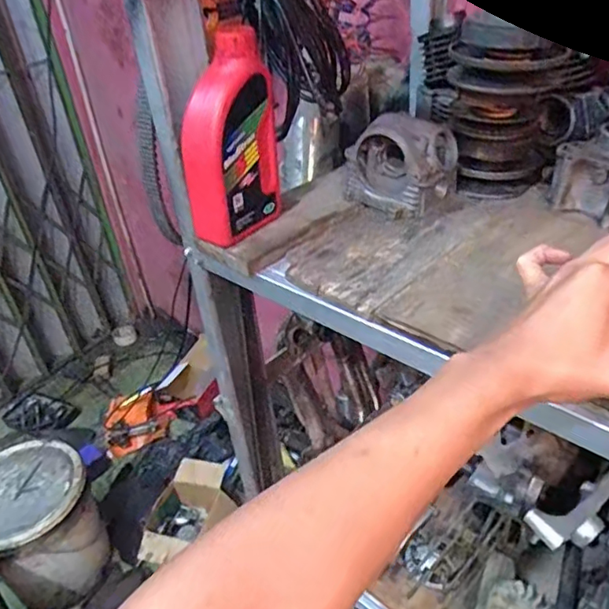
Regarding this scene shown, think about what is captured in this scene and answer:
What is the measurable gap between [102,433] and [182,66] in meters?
1.472

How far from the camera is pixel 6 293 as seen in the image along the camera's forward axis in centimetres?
184.1

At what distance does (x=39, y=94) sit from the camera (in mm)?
1630

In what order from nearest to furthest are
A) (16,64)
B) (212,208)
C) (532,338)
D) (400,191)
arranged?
(532,338) → (212,208) → (400,191) → (16,64)

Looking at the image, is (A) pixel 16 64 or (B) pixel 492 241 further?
(A) pixel 16 64

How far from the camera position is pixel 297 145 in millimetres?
987

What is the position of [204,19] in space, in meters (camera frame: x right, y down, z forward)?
(-0.110, -0.315, 0.627)

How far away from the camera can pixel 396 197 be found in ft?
2.381

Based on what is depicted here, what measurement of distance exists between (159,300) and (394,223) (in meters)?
1.724

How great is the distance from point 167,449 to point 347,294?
1.345 meters

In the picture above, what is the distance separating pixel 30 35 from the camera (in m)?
1.603

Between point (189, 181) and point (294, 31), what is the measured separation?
226 millimetres

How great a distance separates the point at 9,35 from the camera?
1550 millimetres

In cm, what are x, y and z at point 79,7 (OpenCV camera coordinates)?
(-60.8, -80.3, 153.7)

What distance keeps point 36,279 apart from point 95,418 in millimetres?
508

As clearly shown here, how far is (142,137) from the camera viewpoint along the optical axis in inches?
25.11

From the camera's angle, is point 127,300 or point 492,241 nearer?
point 492,241

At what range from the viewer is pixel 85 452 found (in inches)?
70.31

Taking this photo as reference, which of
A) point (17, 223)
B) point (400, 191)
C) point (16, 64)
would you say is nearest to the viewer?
point (400, 191)

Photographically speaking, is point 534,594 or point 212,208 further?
point 534,594

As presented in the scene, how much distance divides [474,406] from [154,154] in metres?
0.483

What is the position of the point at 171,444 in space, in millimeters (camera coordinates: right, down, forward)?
(-415, 437, 1777)

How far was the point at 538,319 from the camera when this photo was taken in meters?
0.357
